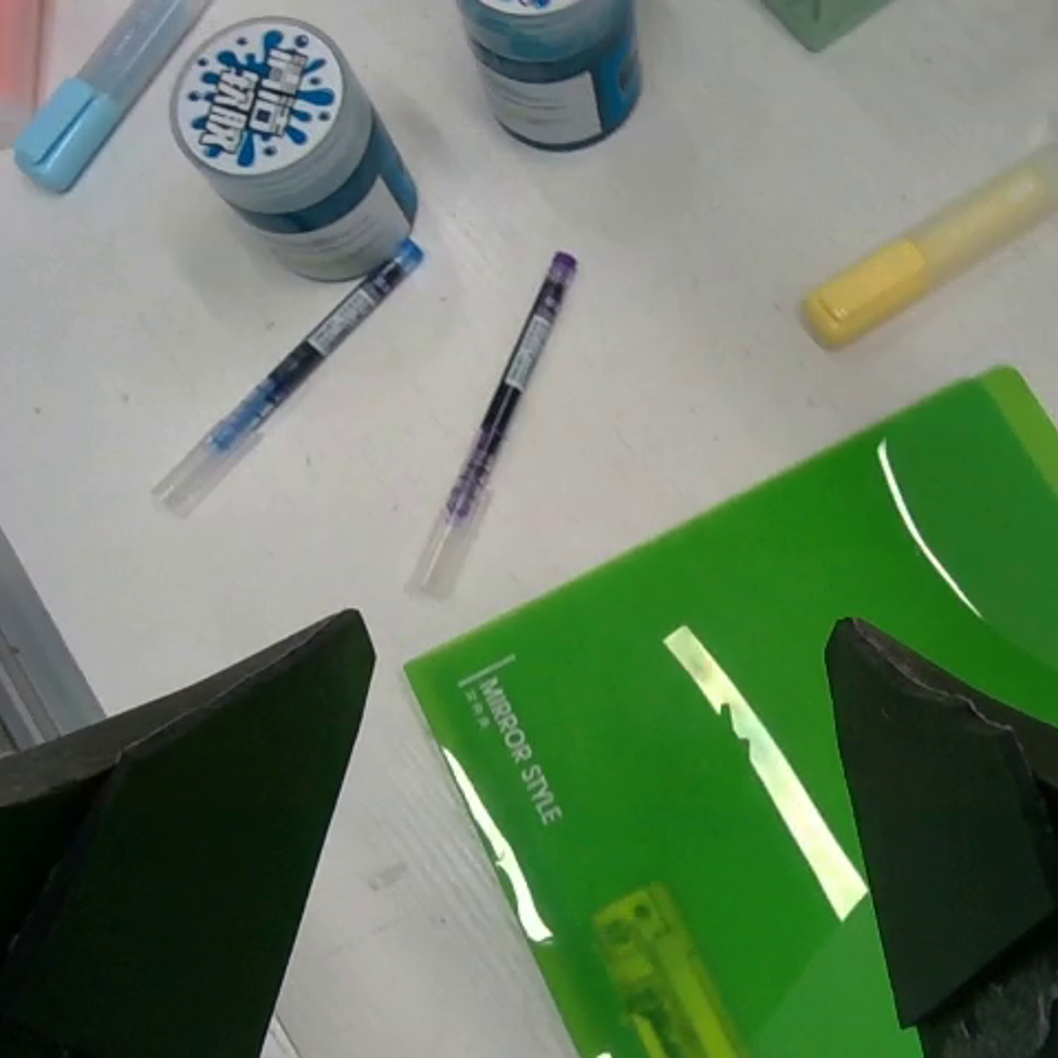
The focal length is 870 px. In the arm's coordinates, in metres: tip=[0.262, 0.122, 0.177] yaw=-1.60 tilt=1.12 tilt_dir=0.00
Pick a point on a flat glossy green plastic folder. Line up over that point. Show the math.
Flat glossy green plastic folder: at (787, 772)
Going straight down, the gripper lands at: (644, 694)
Error right in the picture ≈ 0.050 m
Error up in the picture ≈ -0.027 m
Picture right, in the arm's axes = (cos(yaw), sin(yaw)) = (cos(-1.60), sin(-1.60)) = (-0.029, -1.000)
Picture up, in the arm's axes = (-sin(yaw), cos(yaw)) = (1.000, -0.029)
Move = error right × picture right + error up × picture up = 0.050 × (-0.029, -1.000) + (-0.027) × (1.000, -0.029) = (-0.028, -0.049) m
Target = tip + move = (0.262, 0.122) + (-0.028, -0.049) = (0.234, 0.073) m
Length of the move = √((-0.028)² + (-0.049)²) = 0.056 m
Lined up to begin with (within 0.02 m)? 0.056 ≥ 0.02, so no
